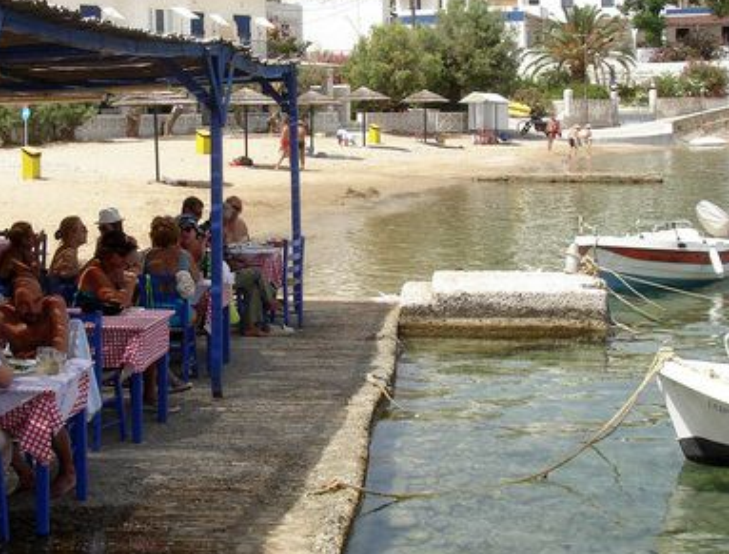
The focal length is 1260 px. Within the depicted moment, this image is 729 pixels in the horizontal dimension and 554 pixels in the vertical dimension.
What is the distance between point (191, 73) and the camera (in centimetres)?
1119

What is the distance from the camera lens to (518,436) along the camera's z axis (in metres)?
11.3

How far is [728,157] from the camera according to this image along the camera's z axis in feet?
181

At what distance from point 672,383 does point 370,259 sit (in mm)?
12208

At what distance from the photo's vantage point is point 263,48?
5543 cm

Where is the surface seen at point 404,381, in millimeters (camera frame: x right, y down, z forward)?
(410, 1075, 13044)

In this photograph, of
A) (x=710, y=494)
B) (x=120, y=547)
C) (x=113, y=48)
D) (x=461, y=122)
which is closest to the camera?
(x=120, y=547)

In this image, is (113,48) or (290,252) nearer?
(113,48)

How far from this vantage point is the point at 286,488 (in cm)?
801

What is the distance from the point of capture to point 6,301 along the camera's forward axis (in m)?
8.05

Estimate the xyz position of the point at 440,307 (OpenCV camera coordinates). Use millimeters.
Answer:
(904, 360, 15044)

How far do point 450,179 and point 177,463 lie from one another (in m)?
32.5

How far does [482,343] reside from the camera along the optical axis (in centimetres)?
1491

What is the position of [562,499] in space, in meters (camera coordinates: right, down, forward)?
(1.49, 1.68, 9.64)

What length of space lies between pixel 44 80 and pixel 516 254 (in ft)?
41.4

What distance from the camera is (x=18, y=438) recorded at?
6755 mm

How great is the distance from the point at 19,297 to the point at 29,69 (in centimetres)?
352

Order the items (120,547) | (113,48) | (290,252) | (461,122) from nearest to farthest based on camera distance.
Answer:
(120,547) → (113,48) → (290,252) → (461,122)

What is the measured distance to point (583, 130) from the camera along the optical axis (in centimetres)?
5484

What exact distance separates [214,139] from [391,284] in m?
9.45

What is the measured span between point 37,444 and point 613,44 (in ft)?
223

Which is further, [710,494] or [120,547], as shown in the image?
[710,494]

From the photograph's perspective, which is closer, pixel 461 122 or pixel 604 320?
pixel 604 320
